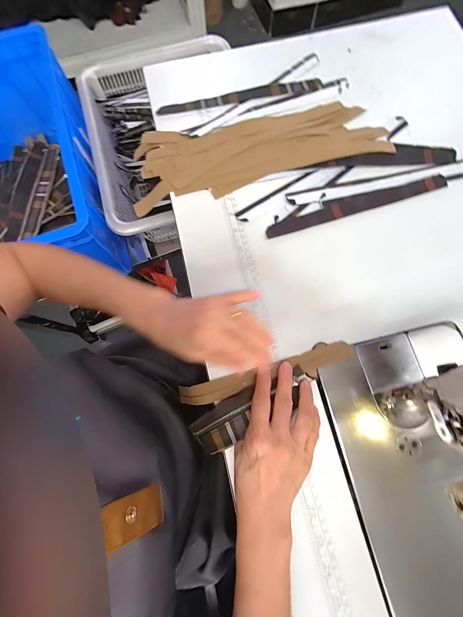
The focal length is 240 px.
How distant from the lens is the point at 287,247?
322 millimetres

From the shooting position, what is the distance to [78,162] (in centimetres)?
49.2

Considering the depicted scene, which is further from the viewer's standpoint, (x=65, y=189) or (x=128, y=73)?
(x=128, y=73)

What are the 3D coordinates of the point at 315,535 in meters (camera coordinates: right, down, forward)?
(0.087, 0.235, 0.251)

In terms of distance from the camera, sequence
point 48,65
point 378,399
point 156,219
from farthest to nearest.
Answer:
point 48,65 → point 156,219 → point 378,399

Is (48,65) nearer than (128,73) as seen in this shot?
Yes

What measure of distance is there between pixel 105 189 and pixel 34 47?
37.1 centimetres

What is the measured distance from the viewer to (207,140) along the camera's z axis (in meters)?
0.348

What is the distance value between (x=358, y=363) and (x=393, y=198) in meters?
0.237

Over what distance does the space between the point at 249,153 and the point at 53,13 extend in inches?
68.56

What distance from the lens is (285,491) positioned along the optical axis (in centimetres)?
22.3

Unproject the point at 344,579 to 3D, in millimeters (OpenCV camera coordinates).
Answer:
(110, 262, 235)

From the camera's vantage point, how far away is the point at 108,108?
0.591 m

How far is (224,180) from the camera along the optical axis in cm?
33.9

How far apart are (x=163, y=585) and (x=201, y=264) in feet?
1.004

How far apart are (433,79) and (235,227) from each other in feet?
1.385

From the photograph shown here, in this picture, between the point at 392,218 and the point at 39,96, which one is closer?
the point at 392,218

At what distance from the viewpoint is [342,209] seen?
1.090ft

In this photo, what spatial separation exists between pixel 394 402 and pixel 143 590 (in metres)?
0.284

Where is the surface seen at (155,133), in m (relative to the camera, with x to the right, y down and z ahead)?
(-0.114, -0.263, 0.365)

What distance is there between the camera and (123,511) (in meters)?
0.184

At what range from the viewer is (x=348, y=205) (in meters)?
0.333

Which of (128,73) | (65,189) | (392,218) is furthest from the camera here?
(128,73)
